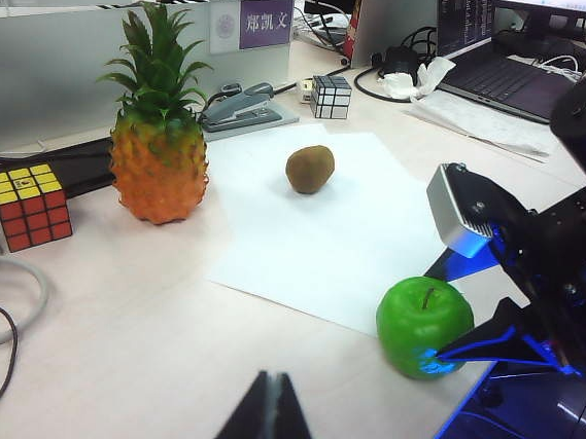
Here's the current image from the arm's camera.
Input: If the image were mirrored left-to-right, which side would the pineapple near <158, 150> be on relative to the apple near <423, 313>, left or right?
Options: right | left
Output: right
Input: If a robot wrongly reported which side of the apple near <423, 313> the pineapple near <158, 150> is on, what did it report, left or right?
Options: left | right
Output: right
